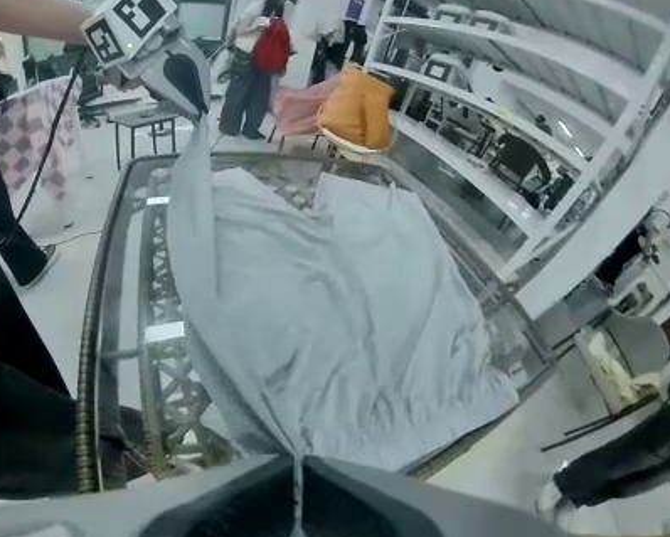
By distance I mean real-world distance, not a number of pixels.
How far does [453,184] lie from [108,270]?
2951 mm

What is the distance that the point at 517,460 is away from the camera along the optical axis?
0.935m

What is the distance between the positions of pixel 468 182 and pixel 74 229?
3.405 meters

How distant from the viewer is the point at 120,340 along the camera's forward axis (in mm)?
185

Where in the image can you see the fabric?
(315, 324)

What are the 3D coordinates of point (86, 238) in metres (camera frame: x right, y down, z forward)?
(-1.412, -0.264, 1.099)

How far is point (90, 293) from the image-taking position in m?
0.196

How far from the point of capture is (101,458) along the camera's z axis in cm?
10.7

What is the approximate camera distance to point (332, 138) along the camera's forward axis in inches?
66.70

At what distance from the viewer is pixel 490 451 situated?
94.4cm

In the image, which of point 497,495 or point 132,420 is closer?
point 132,420

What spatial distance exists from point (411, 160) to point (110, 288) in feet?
10.268

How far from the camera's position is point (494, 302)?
1.422 ft

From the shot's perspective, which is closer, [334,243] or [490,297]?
[334,243]

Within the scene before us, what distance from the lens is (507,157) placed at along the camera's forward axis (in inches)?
76.45

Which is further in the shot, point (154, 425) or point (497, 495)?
point (497, 495)

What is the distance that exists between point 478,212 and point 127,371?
2634 mm

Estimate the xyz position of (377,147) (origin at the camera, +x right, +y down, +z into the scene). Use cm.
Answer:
(29.5, -82.1, 171.7)
